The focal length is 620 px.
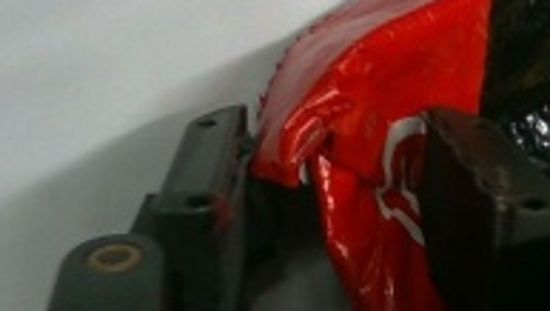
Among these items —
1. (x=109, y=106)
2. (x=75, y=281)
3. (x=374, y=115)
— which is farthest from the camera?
(x=109, y=106)

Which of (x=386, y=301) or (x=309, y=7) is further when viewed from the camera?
(x=309, y=7)

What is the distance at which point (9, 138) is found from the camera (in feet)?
0.339

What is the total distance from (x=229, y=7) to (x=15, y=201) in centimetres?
5.3

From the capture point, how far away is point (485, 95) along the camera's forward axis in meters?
0.100

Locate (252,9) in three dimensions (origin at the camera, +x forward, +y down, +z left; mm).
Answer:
(122, -29, 4)

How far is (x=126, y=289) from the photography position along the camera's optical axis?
0.210 feet

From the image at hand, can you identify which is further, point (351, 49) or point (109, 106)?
point (109, 106)

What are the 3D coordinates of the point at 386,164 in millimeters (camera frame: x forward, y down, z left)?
(89, 1, -16)

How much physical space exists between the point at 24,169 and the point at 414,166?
6.3cm

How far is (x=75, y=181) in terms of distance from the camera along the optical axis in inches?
4.10

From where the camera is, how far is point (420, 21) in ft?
0.286

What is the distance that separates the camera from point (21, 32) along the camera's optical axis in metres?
0.109

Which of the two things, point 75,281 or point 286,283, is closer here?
point 75,281

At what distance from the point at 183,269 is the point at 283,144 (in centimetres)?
2.1

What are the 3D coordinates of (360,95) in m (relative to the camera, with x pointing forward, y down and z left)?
(0.085, -0.008, -0.012)

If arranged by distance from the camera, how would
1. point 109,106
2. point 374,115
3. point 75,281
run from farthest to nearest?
point 109,106
point 374,115
point 75,281

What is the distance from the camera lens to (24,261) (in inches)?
3.89

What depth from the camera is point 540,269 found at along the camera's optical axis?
0.072 m

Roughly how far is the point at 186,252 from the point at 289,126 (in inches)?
0.84

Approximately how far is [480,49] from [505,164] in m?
0.023

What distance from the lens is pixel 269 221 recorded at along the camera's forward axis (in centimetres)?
10.0

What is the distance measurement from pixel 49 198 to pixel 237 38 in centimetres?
4.5
